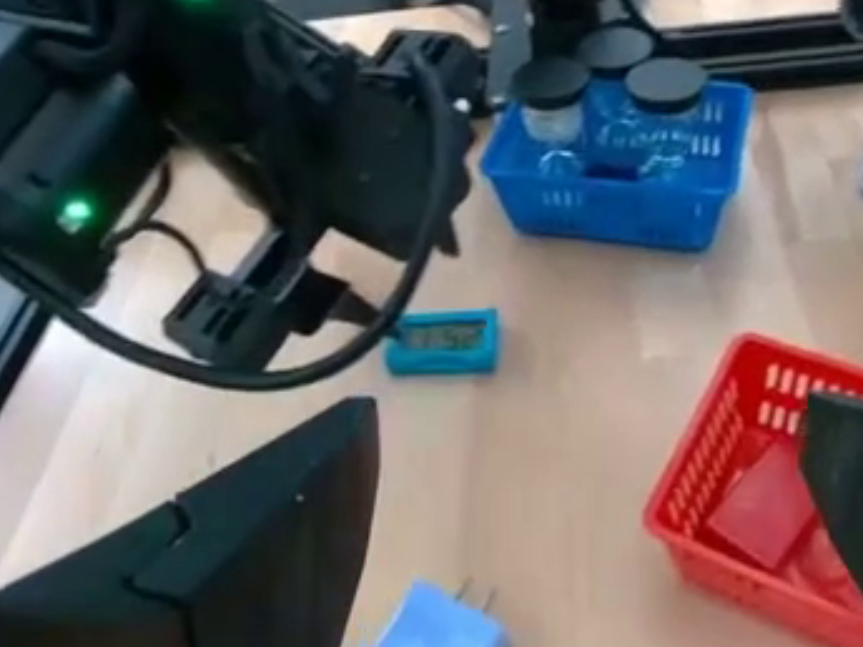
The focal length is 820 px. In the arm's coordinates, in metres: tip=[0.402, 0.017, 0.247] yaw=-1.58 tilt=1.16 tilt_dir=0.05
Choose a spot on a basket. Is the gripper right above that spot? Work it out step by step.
Basket: at (635, 211)
Going straight down, the gripper lands: below the picture
Error right in the picture ~ 0.026 m
Error up in the picture ~ 0.317 m
Picture right, in the arm's axes = (cos(yaw), sin(yaw)) = (cos(-1.58), sin(-1.58)) = (-0.009, -1.000)
Picture up, in the arm's axes = (-sin(yaw), cos(yaw)) = (1.000, -0.009)
Move = error right * picture right + error up * picture up = 0.026 * (-0.009, -1.000) + 0.317 * (1.000, -0.009) = (0.317, -0.029) m
Goal = tip + move = (0.402, 0.017) + (0.317, -0.029) = (0.719, -0.012) m
Length of the move = sqrt(0.317**2 + (-0.029)**2) = 0.318 m
Lined up (within 0.02 m)? 0.318 >= 0.02, so no
